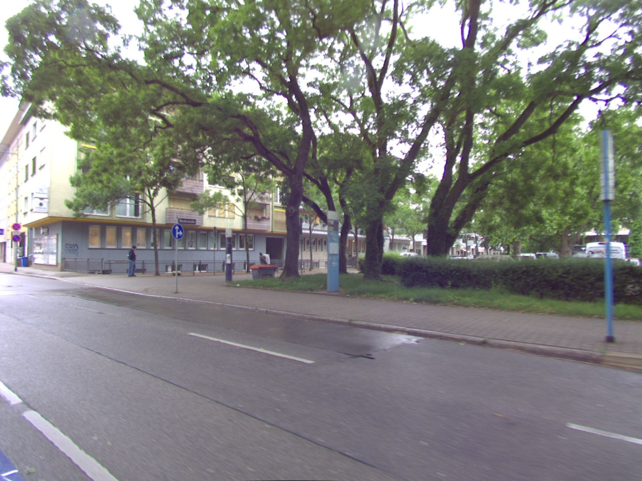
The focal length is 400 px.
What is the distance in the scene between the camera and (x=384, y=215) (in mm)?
14400

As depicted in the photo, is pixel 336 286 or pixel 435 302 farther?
pixel 336 286

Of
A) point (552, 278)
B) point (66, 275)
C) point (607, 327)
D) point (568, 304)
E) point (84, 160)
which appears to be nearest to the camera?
point (607, 327)

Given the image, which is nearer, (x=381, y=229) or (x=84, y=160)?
(x=381, y=229)

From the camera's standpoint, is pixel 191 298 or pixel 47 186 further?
pixel 47 186

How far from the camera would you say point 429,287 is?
14.2 meters

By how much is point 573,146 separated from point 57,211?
32082mm

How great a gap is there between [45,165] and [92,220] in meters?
4.97

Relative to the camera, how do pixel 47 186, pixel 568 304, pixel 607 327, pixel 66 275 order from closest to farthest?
pixel 607 327, pixel 568 304, pixel 66 275, pixel 47 186

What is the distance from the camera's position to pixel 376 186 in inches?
630

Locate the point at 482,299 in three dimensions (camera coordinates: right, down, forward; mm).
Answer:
(4338, 1538, 11135)

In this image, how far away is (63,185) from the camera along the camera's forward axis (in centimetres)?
2737

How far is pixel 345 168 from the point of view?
72.5ft

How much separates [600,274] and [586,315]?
3036 mm

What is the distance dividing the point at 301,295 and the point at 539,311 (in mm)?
6909

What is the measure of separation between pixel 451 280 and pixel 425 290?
70.4 inches

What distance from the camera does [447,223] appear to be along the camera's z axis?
19172mm

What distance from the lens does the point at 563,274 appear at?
12.0 meters

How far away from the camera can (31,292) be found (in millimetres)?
14845

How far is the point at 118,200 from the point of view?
2512cm

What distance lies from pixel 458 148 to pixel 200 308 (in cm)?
1433

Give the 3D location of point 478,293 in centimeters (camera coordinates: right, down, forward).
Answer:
(443, 147, 1167)

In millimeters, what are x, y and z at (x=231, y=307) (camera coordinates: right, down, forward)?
(-2622, 1898, 11549)
